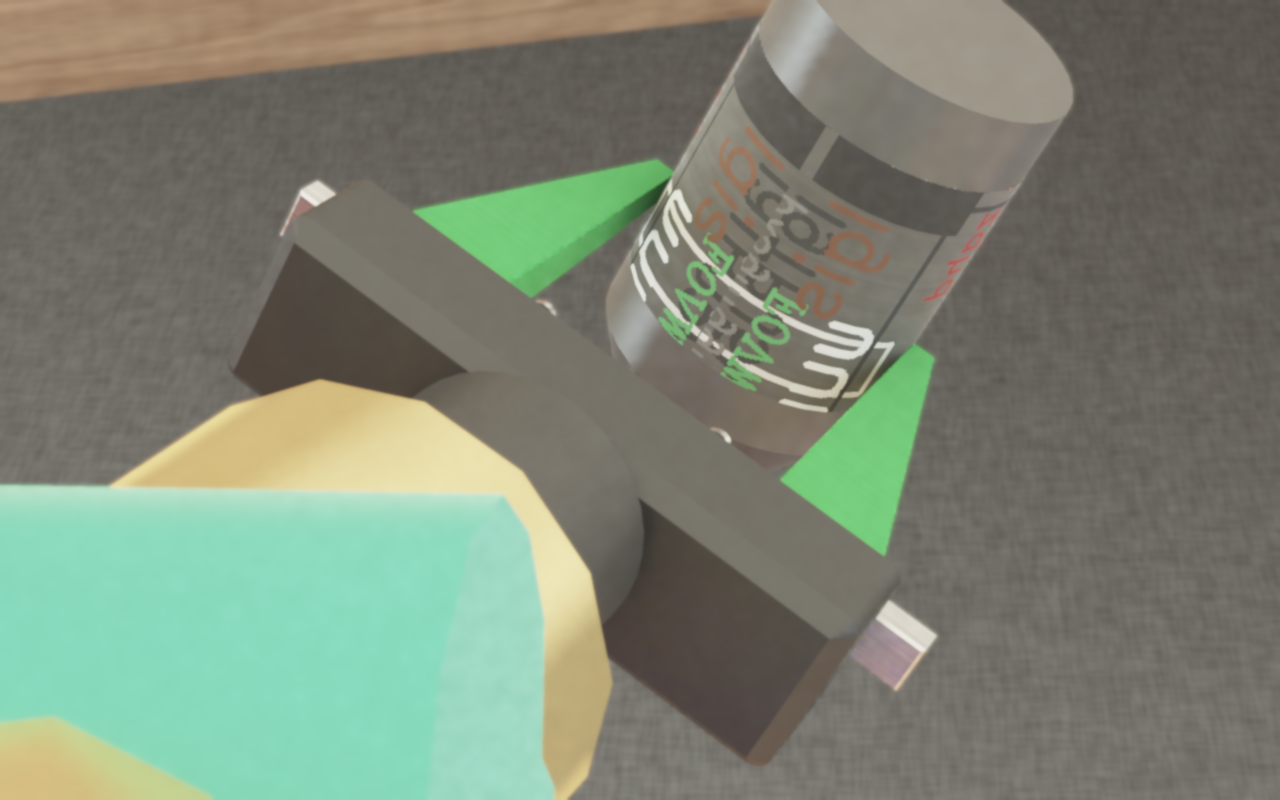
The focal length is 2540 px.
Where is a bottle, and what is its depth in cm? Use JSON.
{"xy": [830, 208], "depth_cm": 43.0}
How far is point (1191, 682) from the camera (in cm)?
215.8
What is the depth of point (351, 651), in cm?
24.9
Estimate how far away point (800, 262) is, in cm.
43.7
